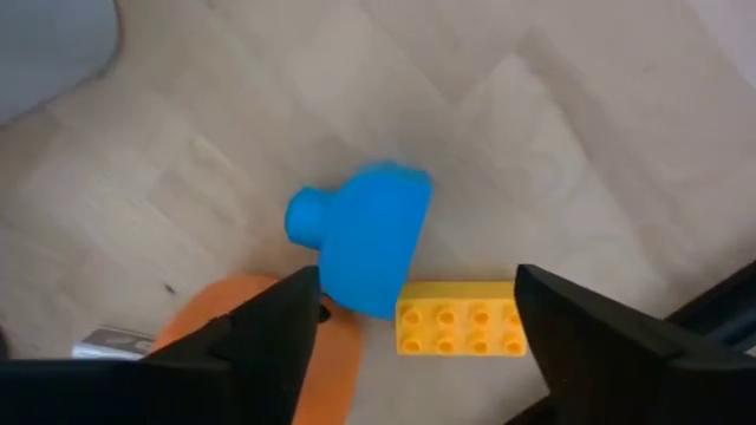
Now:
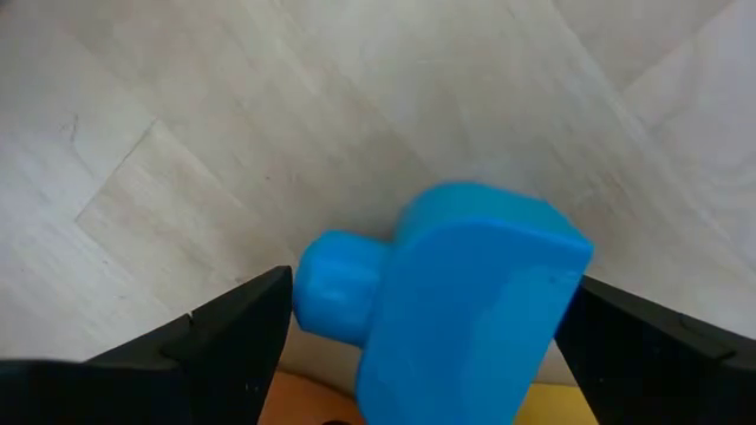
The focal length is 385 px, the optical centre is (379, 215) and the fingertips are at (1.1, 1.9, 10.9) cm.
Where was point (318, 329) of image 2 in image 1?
[297, 241]
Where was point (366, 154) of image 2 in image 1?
[322, 146]
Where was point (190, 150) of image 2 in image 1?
[218, 149]
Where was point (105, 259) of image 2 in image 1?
[164, 220]
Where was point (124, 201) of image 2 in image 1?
[178, 182]
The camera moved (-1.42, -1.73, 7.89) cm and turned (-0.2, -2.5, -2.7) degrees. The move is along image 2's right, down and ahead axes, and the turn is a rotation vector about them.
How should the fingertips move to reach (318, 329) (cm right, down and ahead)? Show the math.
In image 1: (297, 241)
Lens distortion: small
With the camera's turn undone = (297, 241) rotated by (0.2, 2.5, 2.7) degrees = (313, 236)
Parallax in y = 236 − 329 = -93 px
Pixels from centre = 236 − 215 = 21 px
Depth = (focal length × move down − pixels from centre × move ahead) ÷ parallax = (385 × (-1.73) − 21 × 7.89) ÷ (-93) = (-666.05 − 165.69) ÷ (-93) = -831.74 ÷ (-93) = 8.9 cm
Right of the camera = (x − centre x) × depth ÷ focal length = (318 − 379) × 8.9 ÷ 385 = -1.4 cm
Down from the camera = (y − centre y) × depth ÷ focal length = (329 − 215) × 8.9 ÷ 385 = 2.6 cm
Offset = (right, down, depth) − fingertips = (-1.4, 2.6, 8.9) − (1.1, 1.9, 10.9) = (-2.5, 0.7, -2.0) cm
Between the fingers? maybe
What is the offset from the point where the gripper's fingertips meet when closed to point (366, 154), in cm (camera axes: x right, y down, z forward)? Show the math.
In image 1: (322, 146)
Lens distortion: small
With the camera's turn undone = (322, 146) rotated by (0.2, 2.5, 2.7) degrees = (342, 143)
Parallax in x = 342 − 366 = -24 px
Pixels from centre = 342 − 379 = -37 px
Depth = (focal length × move right − pixels from centre × move ahead) ÷ parallax = (385 × (-1.42) − (-37) × 7.89) ÷ (-24) = (-546.7 − (-291.93)) ÷ (-24) = -254.77 ÷ (-24) = 10.6 cm
Right of the camera = (x − centre x) × depth ÷ focal length = (366 − 379) × 10.6 ÷ 385 = -0.4 cm
Down from the camera = (y − centre y) × depth ÷ focal length = (154 − 215) × 10.6 ÷ 385 = -1.7 cm
Offset = (right, down, depth) − fingertips = (-0.4, -1.7, 10.6) − (1.1, 1.9, 10.9) = (-1.5, -3.6, -0.3) cm
Between the fingers? no
